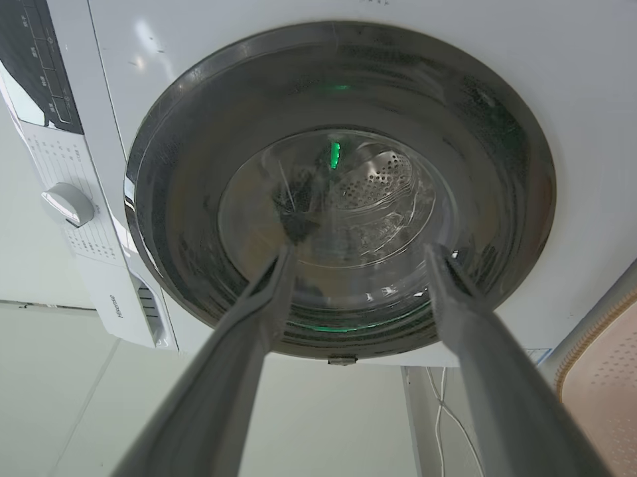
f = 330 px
Q: How far into the scene is pixel x=310, y=366, counting from the camera (metres)?
A: 1.390 meters
Q: If I drew a straight line from pixel x=371, y=439 to pixel x=209, y=106, how long would it be (metres)?
A: 1.302 meters
Q: between pixel x=371, y=439 and the basket located at x=623, y=351 which is further from camera
A: pixel x=371, y=439
